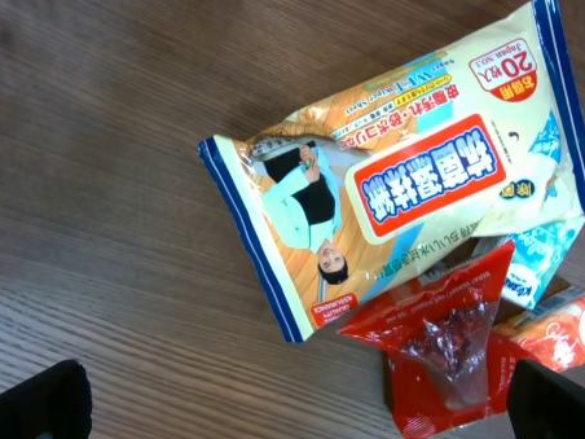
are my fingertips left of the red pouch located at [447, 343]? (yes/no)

yes

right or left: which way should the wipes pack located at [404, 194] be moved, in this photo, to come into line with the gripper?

left

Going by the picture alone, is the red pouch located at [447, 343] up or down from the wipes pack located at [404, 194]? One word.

down

